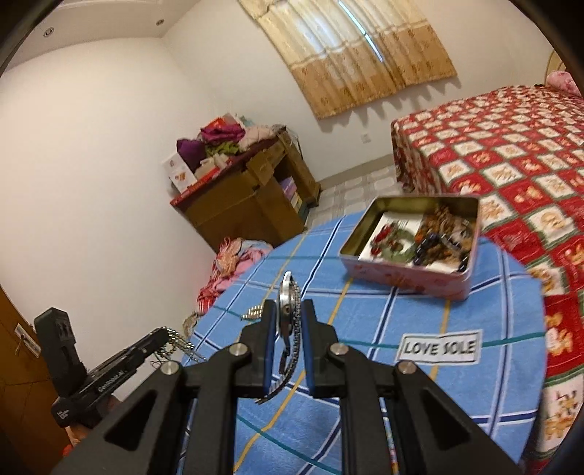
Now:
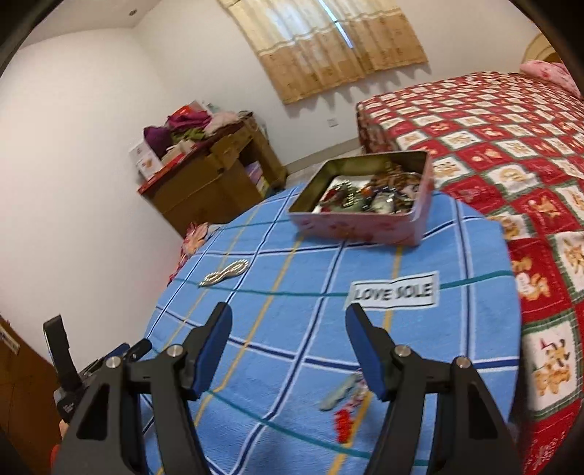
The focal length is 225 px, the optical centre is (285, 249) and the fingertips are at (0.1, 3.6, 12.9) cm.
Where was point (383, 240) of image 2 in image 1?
[433, 293]
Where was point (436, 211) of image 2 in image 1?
[483, 263]
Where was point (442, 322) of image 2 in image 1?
[481, 378]
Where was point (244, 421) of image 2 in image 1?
[292, 460]
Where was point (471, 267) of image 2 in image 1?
[511, 328]
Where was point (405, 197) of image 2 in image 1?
[456, 248]
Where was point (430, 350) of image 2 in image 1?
[468, 403]
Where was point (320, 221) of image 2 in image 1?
[373, 268]
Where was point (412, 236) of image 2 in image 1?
[462, 292]
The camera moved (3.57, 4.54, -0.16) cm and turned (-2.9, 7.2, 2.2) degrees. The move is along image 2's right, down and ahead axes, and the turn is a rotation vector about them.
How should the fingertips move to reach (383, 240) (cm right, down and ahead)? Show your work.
In image 1: (433, 293)
Lens distortion: too large to triangulate
Depth ≈ 25.2 cm
Right of the camera ≈ 11.9 cm
Down from the camera ≈ -1.0 cm
From the fingertips = (right, down, depth) - fingertips = (11.9, -1.0, 25.2) - (0.1, 3.6, 12.9) = (11.8, -4.6, 12.3) cm
Between the fingers? no
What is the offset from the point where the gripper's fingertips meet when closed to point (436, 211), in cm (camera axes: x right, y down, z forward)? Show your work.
In image 1: (483, 263)
Lens distortion: too large to triangulate
Depth ≈ 23.2 cm
Right of the camera ≈ 19.0 cm
Down from the camera ≈ -4.8 cm
From the fingertips = (right, down, depth) - fingertips = (19.0, -4.8, 23.2) - (0.1, 3.6, 12.9) = (18.9, -8.4, 10.3) cm
Between the fingers? no
